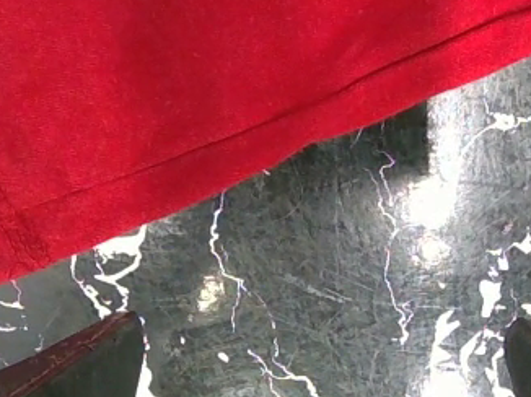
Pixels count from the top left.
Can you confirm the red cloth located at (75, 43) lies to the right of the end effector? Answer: No
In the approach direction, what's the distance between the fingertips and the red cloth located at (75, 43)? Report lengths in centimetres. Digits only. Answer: 6.6
